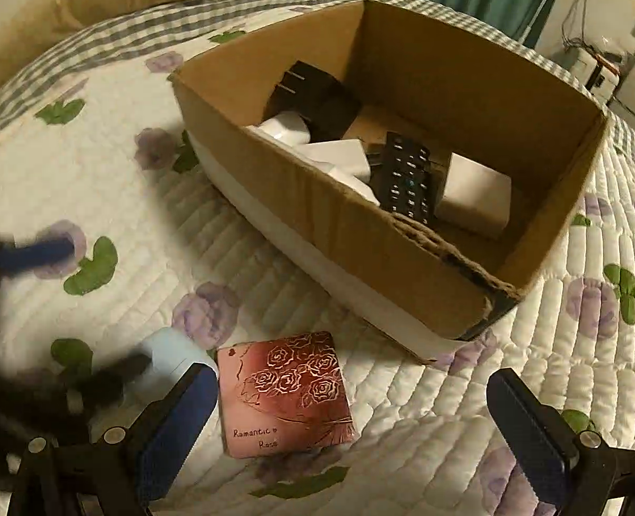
### Which of the surface at (x=479, y=26) and the surface at (x=107, y=308) is at the greater distance from the camera?
[a] the surface at (x=107, y=308)
[b] the surface at (x=479, y=26)
[b] the surface at (x=479, y=26)

### In the actual world, the surface at (x=369, y=196) is how far from the surface at (x=351, y=326)?
[a] 3.2 in
[b] 6.4 in
[a] 3.2 in

### For the surface at (x=298, y=393) and the surface at (x=351, y=326), whose distance to the camera is larger?
[a] the surface at (x=298, y=393)
[b] the surface at (x=351, y=326)
[b] the surface at (x=351, y=326)

### the surface at (x=234, y=156) further from lens than the surface at (x=369, y=196)
[a] No
[b] Yes
[a] No

### what is distance of the surface at (x=406, y=417) to the camera
[a] 3.0 in
[b] 6.3 in
[b] 6.3 in

### Say how far the surface at (x=234, y=156) is from the surface at (x=298, y=393).
[a] 0.5 in
[b] 5.1 in
[c] 2.4 in
[d] 1.1 in
[b] 5.1 in

### Please compute the straight-line distance between the surface at (x=479, y=26) and the surface at (x=406, y=417).
[a] 15.6 in
[b] 9.9 in
[c] 24.5 in
[c] 24.5 in

